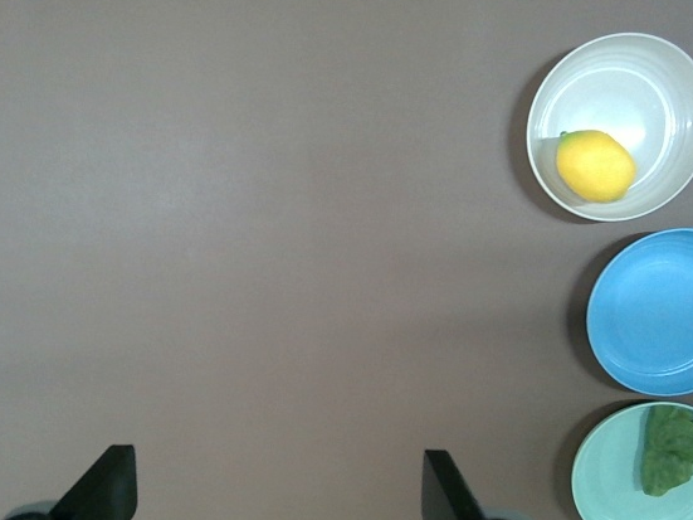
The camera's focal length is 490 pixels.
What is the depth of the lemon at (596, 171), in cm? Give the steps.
True size ≈ 7.4 cm
Edges: (596, 130), (596, 202)
Apparent size = 202 - 130 = 72 px
Distance = focal length · true size / apparent size = 490 · 7.4 / 72 = 50.4 cm
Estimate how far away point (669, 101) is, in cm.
53.6
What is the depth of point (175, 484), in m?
0.64
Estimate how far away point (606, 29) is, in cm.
53.4
